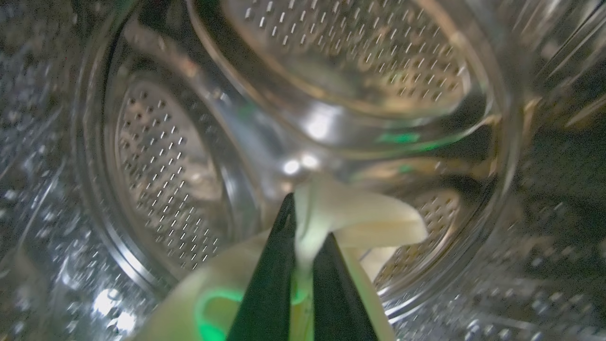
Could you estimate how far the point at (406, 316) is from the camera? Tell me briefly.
It's roughly 29.1 centimeters from the lens.

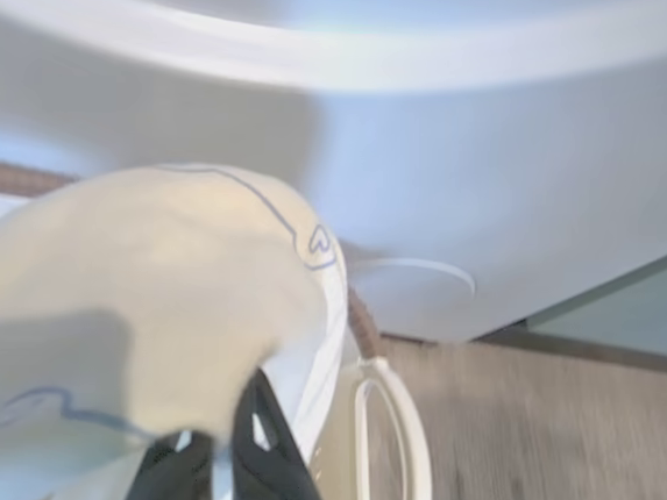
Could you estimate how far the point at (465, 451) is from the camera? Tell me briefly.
It's roughly 47.2 centimeters from the lens.

